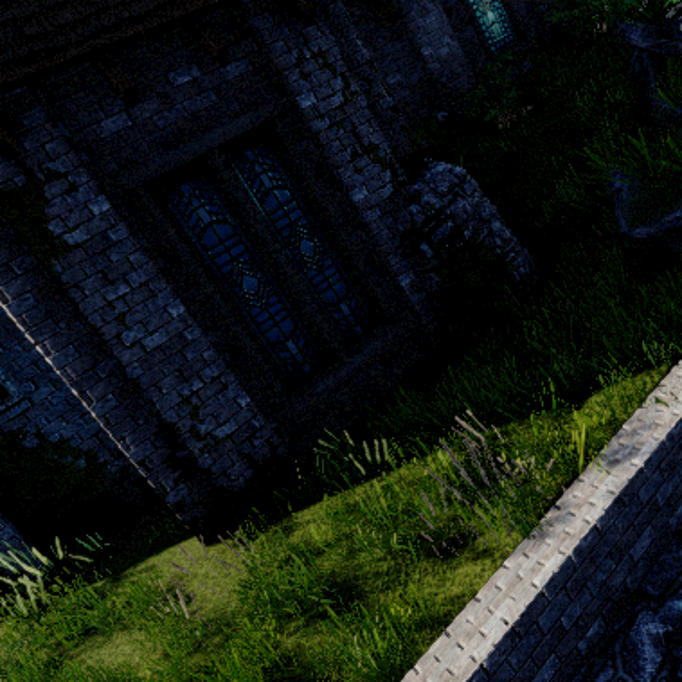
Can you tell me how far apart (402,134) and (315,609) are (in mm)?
6718

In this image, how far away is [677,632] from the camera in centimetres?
502

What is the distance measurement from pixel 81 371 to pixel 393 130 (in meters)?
5.50

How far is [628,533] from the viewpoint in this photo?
5136mm

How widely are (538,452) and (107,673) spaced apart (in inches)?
203

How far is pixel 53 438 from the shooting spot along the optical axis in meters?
10.3

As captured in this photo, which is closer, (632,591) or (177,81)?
(632,591)

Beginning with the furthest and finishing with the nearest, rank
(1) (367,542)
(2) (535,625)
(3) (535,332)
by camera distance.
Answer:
(3) (535,332), (1) (367,542), (2) (535,625)

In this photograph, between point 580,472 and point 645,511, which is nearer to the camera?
point 645,511

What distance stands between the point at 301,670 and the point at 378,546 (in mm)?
1330

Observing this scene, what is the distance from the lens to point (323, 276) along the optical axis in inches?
345

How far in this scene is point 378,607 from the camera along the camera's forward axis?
575cm

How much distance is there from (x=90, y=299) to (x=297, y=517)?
367 centimetres

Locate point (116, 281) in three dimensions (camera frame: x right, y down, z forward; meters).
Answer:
(-2.63, -0.75, 7.41)

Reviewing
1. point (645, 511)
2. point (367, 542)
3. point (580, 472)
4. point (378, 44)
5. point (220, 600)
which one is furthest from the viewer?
point (378, 44)

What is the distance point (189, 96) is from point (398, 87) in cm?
592

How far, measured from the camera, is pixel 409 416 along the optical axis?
779cm

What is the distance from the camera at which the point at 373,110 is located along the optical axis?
8.69 m

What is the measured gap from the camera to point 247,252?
27.2 feet

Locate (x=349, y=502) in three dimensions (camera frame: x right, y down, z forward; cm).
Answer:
(17, 197, 733)

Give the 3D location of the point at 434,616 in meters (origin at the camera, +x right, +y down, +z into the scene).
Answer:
(0.89, 2.48, 5.35)

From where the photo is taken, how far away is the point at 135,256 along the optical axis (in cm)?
746

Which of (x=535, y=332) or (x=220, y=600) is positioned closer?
(x=220, y=600)
